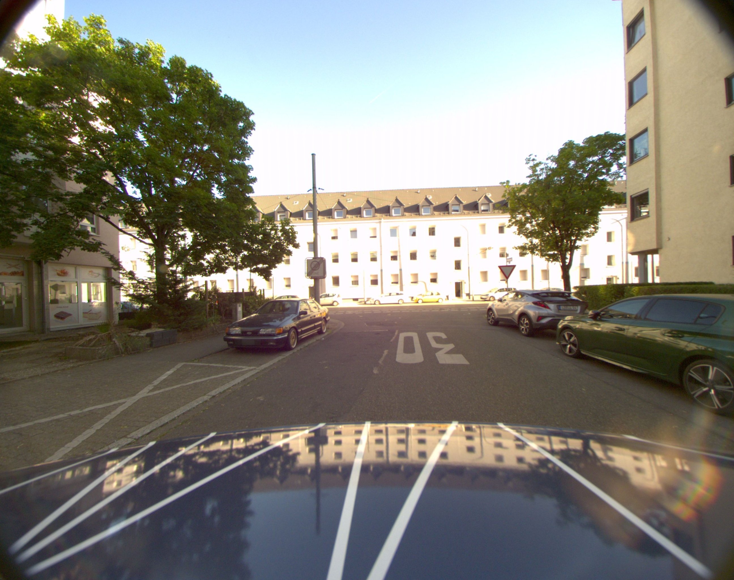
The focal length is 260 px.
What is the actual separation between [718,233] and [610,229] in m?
30.4

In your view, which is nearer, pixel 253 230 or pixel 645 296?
pixel 645 296

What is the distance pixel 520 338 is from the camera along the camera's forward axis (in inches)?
342

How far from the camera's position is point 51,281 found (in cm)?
1170

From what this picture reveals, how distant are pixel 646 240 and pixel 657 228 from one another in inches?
25.2

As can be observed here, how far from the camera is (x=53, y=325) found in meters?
11.7

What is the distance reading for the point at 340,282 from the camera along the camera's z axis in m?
34.0

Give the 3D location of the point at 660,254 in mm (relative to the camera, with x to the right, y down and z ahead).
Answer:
(12742, -1679, 11229)

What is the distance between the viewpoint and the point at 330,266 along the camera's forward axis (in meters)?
33.9

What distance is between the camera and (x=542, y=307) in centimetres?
778

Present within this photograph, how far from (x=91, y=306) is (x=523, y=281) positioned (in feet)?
129

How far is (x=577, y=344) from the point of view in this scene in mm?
5470

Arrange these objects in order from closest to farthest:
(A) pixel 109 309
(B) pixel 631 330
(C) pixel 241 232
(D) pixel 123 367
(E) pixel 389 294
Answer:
(B) pixel 631 330 < (D) pixel 123 367 < (C) pixel 241 232 < (A) pixel 109 309 < (E) pixel 389 294

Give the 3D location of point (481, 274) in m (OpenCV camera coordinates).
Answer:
(14.80, -2.41, 33.64)

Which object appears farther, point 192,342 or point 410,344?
point 192,342

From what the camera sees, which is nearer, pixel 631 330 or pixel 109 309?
pixel 631 330

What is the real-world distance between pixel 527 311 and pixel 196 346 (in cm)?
1062

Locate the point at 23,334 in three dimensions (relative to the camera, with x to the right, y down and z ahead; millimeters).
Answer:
(-14343, 1731, 10711)

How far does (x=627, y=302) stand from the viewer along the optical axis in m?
9.39

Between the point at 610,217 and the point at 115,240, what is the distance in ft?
160

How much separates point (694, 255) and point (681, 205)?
6.94ft

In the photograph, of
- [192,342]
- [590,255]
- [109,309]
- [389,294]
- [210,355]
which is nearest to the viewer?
[210,355]

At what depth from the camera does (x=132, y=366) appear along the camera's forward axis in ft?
20.0
